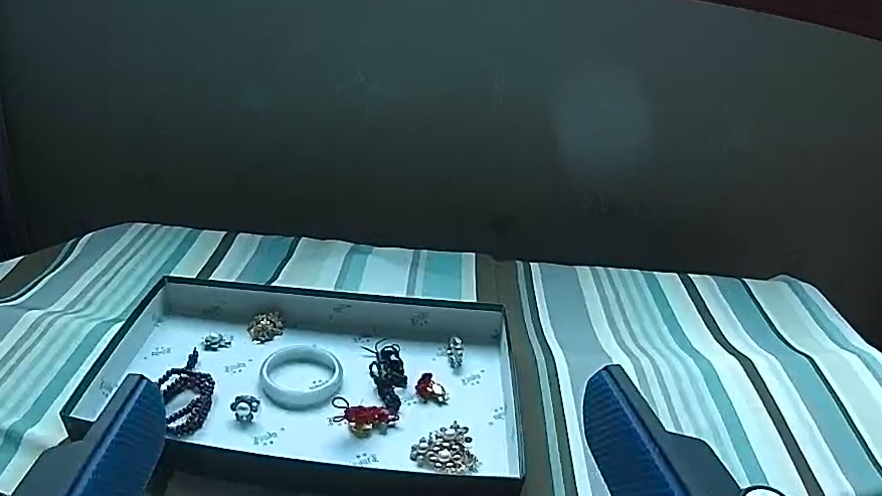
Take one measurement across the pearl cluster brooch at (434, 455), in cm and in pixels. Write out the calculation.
Actual size ≈ 4.5 cm
Opposite edges: (413, 461), (473, 446)
Size in the image = sqrt((473 - 413)^2 + (461 - 446)^2) = 62 px
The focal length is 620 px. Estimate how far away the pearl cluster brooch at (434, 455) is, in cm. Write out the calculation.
Distance = focal length * actual size / size in the image = 620 * 4.5 / 62 = 45.0 cm
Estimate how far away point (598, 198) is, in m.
0.94
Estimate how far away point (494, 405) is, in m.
0.48
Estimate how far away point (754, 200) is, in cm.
90.3
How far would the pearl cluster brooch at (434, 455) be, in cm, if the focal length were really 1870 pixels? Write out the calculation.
Distance = focal length * actual size / size in the image = 1870 * 4.5 / 62 = 135.7 cm
